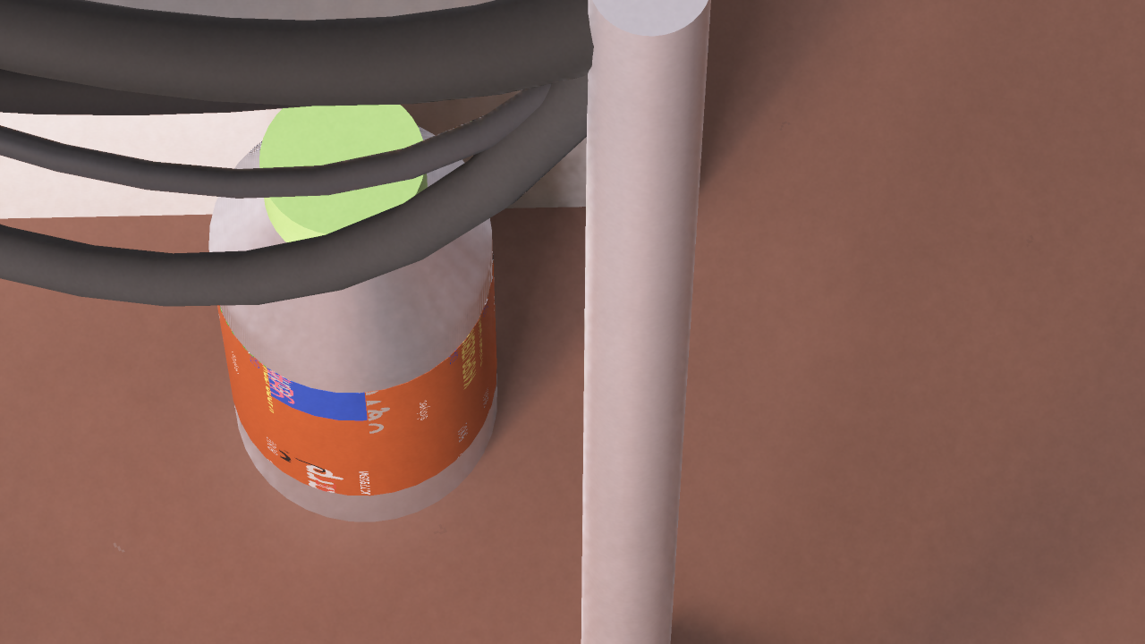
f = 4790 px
Input: Along the viewing direction, how far away is the bottle at (367, 354)? (Unit: millimeters) Roughly is fine.
Output: 884
Input: Any idea how far the point at (777, 135) is from the bottle at (367, 354)? (Unit: millimeters) Roughly is fine.
Output: 143
Input: Verify: the point at (614, 233) has smaller depth from the camera than the point at (269, 14). (yes/no)
Output: Yes
